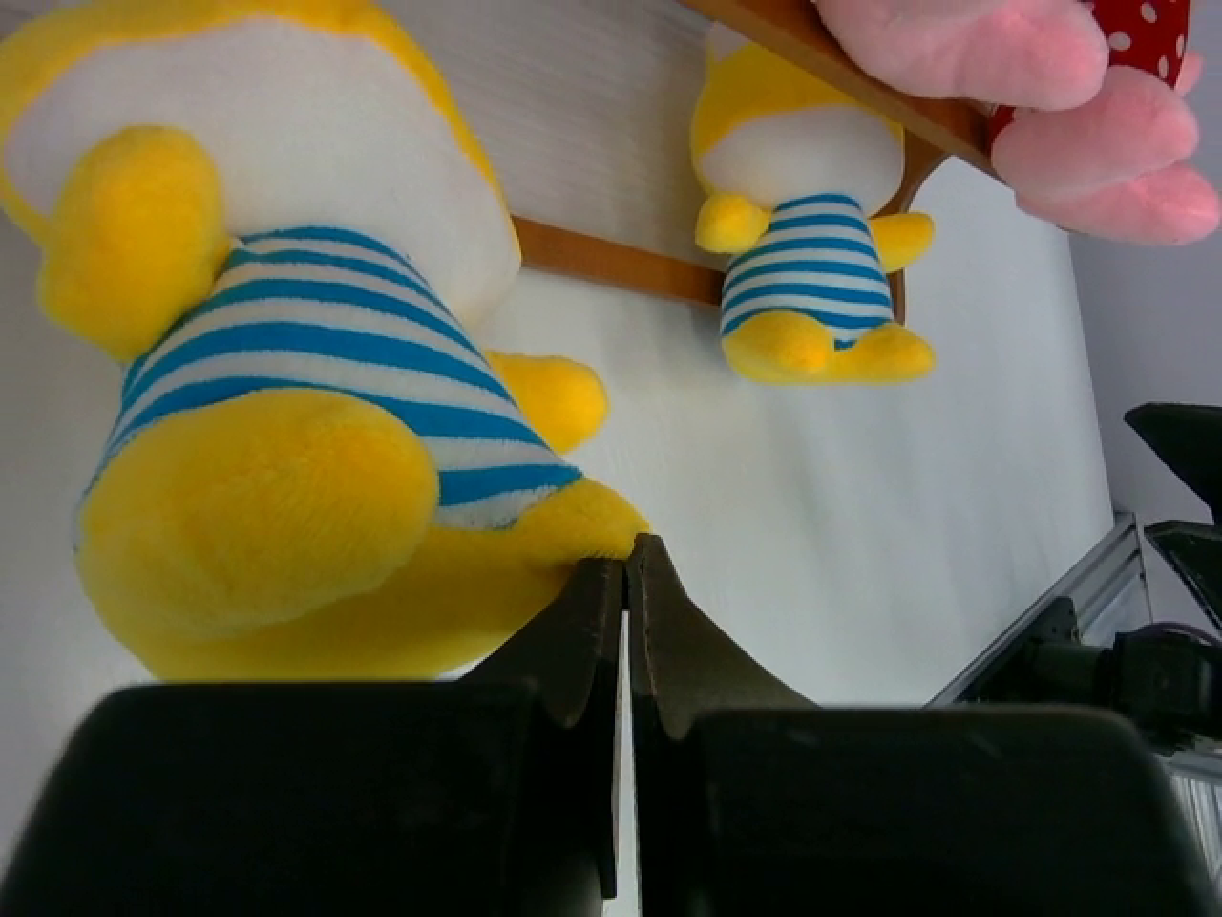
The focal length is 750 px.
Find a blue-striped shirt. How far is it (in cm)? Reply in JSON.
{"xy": [816, 266], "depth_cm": 35.5}
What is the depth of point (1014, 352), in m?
0.68
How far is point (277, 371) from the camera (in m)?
0.12
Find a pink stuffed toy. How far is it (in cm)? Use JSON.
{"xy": [1089, 81], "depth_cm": 22.7}
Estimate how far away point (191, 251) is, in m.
0.13
